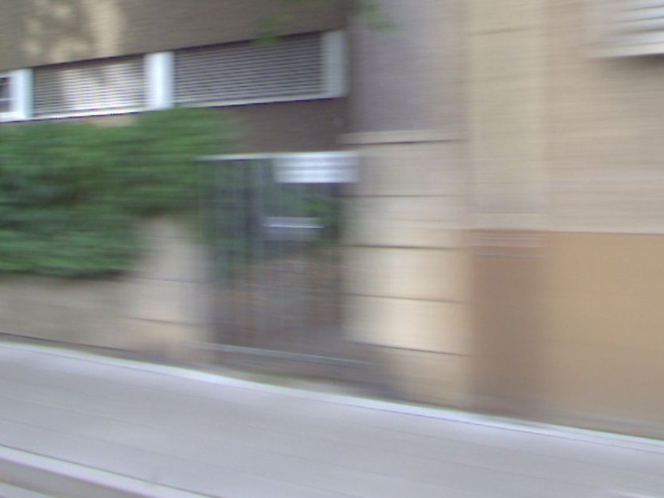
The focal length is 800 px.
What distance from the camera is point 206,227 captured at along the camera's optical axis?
19.5 feet

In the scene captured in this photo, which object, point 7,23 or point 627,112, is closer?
point 627,112

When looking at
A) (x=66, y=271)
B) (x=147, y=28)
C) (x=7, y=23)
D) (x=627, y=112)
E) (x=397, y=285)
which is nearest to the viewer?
(x=627, y=112)

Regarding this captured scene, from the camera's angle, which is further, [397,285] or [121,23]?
[121,23]

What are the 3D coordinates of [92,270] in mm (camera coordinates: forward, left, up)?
(6112, 1874, -157)

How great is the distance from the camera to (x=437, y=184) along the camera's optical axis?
4.89 metres

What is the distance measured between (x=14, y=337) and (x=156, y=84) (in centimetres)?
1067

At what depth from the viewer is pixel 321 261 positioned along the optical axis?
36.5 ft

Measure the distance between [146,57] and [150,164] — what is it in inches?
466

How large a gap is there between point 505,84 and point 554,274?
1064 millimetres

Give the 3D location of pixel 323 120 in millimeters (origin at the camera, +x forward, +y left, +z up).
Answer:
(14735, 164, 2301)

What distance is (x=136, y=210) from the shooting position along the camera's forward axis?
5.95 m

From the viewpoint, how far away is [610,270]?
4.50 m

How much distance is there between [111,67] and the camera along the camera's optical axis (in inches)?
681

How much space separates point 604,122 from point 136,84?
14074mm

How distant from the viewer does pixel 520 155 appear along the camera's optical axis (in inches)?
184

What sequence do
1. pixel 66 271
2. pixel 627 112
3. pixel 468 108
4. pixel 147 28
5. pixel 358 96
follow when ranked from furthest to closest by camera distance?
pixel 147 28
pixel 358 96
pixel 66 271
pixel 468 108
pixel 627 112

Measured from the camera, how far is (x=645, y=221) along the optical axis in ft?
14.4

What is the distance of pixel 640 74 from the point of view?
4345 mm

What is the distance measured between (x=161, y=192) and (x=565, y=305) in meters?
2.84

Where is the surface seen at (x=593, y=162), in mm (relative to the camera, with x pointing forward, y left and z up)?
(4497, -1431, 465)

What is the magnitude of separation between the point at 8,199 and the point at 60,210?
0.62 metres

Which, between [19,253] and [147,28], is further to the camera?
[147,28]
